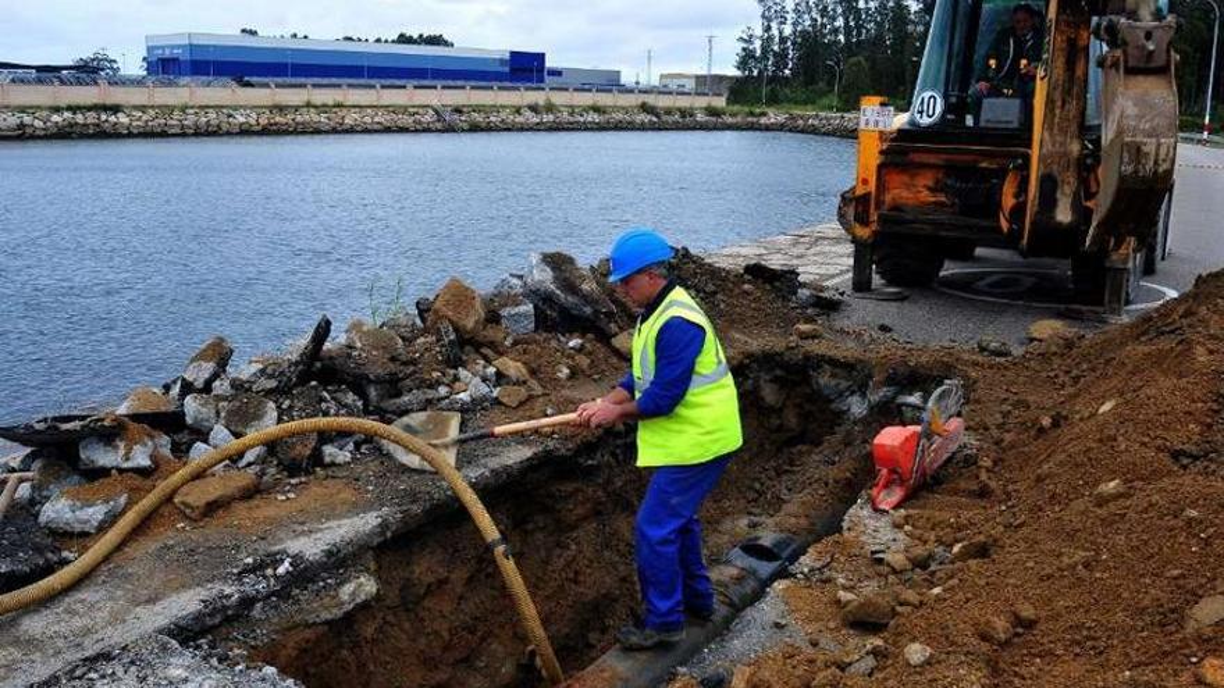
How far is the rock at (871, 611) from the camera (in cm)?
466.0
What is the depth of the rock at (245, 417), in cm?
629.7
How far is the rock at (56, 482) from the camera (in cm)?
560.9
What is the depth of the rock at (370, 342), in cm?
734.8
